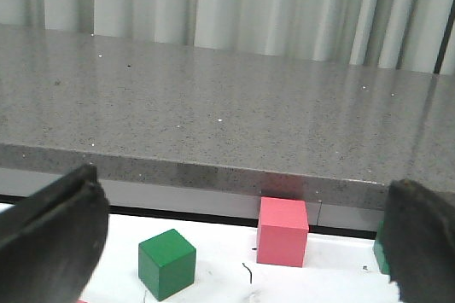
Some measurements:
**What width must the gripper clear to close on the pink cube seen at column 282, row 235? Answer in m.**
about 0.060 metres

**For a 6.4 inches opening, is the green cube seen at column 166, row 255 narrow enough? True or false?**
true

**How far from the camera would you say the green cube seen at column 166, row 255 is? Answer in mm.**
about 463 millimetres

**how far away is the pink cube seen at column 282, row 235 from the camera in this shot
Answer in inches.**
about 20.4 inches

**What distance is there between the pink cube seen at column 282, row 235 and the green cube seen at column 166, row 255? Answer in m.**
about 0.143 metres

